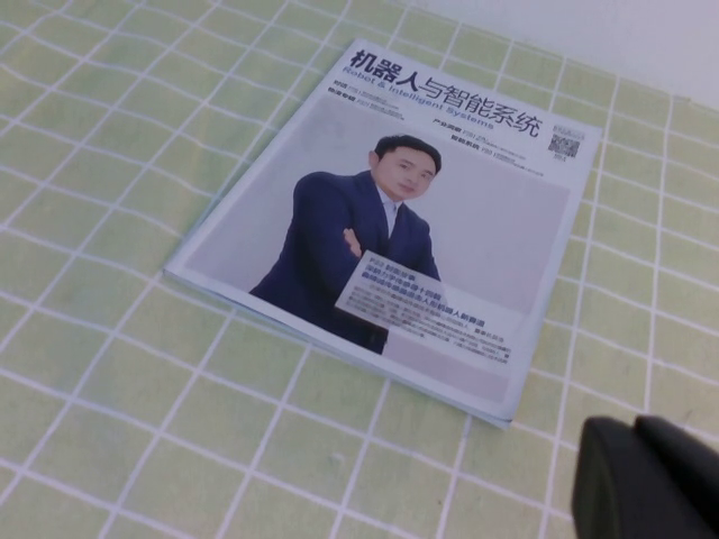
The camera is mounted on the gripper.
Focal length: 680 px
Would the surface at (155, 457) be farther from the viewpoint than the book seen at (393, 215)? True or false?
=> False.
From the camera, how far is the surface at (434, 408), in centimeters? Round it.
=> Around 37 cm.
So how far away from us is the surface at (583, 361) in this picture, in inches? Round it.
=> Around 16 in.
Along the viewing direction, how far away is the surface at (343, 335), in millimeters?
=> Around 383 mm.
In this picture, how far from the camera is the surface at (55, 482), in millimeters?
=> Around 312 mm.
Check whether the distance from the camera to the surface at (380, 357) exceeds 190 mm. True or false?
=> True.
